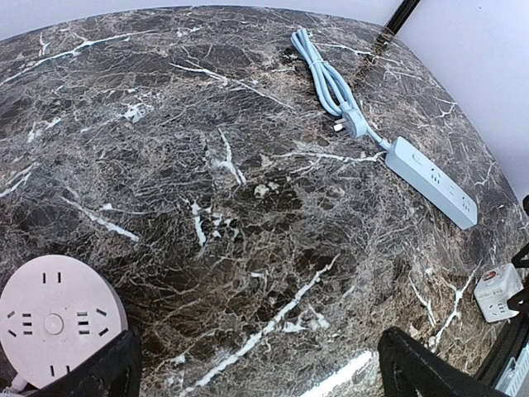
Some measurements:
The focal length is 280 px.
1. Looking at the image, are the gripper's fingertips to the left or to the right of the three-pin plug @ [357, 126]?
left
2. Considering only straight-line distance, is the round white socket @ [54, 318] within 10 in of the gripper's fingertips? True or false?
true
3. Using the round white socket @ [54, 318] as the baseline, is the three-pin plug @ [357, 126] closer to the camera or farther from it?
farther
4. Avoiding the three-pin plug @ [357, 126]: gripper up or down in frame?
down
